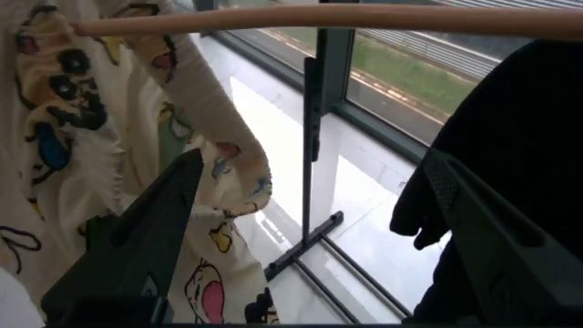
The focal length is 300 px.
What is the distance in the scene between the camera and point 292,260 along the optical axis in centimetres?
105.5

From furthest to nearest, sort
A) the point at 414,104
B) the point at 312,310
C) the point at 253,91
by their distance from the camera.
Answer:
the point at 253,91
the point at 414,104
the point at 312,310

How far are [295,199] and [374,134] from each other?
55.9 centimetres

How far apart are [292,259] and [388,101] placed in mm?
877

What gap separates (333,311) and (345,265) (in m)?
0.17

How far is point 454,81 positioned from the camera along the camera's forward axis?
113.2cm

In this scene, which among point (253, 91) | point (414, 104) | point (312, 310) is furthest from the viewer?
point (253, 91)

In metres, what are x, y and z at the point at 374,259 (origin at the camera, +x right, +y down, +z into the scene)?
(0.311, 0.348, 1.075)

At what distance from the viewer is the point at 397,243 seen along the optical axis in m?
1.12

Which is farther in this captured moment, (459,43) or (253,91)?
(253,91)

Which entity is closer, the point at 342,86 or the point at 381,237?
the point at 381,237

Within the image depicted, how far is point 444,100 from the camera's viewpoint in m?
1.20

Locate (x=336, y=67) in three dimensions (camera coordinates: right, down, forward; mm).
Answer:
(240, -493, 1509)

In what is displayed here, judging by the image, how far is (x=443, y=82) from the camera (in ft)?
3.84

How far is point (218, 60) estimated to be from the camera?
2.15m

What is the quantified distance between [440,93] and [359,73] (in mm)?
433

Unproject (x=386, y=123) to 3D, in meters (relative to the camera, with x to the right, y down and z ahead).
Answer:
(0.492, -0.207, 1.497)

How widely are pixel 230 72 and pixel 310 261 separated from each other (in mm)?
1459

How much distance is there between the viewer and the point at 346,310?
93.3 centimetres

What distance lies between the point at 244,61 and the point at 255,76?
236 millimetres

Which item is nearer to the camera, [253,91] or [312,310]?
[312,310]

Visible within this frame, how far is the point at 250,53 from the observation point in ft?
6.85

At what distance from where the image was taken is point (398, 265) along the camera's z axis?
105.4 cm
